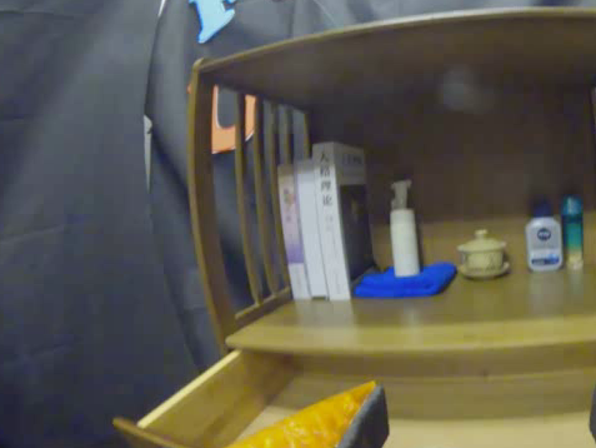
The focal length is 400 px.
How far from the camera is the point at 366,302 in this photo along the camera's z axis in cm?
59.1

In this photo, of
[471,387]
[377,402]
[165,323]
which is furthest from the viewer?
[165,323]

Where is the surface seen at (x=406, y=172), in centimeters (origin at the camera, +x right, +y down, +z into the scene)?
(19.6, -10.9, 71.1)

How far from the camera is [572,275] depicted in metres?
0.515

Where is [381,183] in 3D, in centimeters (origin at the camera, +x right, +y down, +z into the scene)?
(15.5, -8.6, 73.5)

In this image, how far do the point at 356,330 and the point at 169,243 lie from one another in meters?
1.015

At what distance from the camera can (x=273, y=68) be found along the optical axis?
0.495 m

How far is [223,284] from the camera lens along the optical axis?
52.3 centimetres

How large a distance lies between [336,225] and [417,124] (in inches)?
10.61

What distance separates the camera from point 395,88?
60.8 centimetres

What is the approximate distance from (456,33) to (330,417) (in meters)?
0.421

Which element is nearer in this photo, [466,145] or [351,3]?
[466,145]

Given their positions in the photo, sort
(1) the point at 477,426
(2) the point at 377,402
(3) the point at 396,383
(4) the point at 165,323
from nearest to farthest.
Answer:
1. (2) the point at 377,402
2. (1) the point at 477,426
3. (3) the point at 396,383
4. (4) the point at 165,323

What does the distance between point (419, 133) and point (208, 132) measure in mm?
390

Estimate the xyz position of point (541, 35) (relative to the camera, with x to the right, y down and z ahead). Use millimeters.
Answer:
(239, -247, 337)

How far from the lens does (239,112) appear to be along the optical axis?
0.590m

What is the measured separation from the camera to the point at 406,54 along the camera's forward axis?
1.468 feet

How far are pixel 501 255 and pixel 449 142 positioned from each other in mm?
252

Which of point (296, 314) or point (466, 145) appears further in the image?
point (466, 145)

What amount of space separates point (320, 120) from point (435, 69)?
1.032ft

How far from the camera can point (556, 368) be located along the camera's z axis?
1.347ft

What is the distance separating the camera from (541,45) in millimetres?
368

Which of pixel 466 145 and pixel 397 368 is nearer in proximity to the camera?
pixel 397 368
